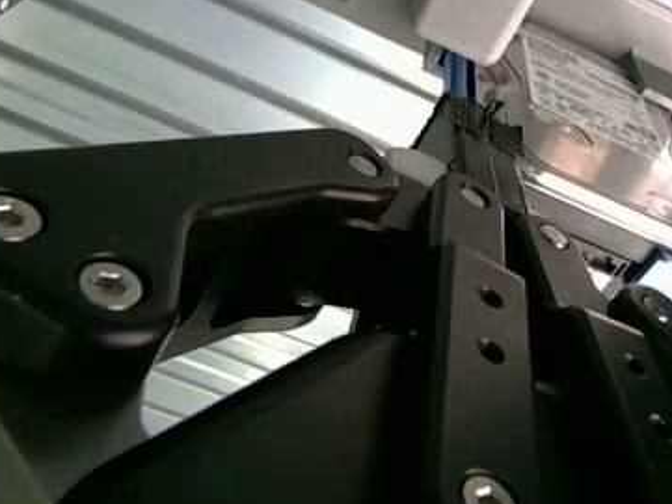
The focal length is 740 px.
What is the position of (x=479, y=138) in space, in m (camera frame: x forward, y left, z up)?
(0.152, -0.030, 0.024)

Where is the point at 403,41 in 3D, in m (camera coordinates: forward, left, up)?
(0.355, -0.033, 0.104)

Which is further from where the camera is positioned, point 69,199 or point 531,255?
point 531,255

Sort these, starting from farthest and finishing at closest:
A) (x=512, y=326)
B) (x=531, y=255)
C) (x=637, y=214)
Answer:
1. (x=637, y=214)
2. (x=531, y=255)
3. (x=512, y=326)

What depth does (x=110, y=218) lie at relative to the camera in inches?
3.22

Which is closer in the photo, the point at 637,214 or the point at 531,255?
the point at 531,255

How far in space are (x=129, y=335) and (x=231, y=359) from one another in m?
0.456

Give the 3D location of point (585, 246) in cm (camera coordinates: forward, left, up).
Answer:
(23.2, -8.1, 0.2)

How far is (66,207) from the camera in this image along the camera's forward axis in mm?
81

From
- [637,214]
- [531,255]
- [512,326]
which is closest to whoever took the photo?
[512,326]

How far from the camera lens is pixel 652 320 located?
0.367 ft

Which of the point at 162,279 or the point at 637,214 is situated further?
the point at 637,214

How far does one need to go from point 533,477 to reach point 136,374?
40 millimetres

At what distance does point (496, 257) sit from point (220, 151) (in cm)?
4.3

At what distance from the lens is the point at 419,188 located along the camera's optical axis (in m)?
0.129

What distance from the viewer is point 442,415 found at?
7.2cm

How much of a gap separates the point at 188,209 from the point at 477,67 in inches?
8.15

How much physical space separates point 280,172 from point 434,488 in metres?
0.053

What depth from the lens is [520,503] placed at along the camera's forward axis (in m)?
0.067

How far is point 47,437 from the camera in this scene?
0.231 feet

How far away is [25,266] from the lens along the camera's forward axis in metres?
0.072

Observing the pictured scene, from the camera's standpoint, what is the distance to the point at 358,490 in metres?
0.070

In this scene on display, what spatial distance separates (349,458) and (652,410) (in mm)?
38
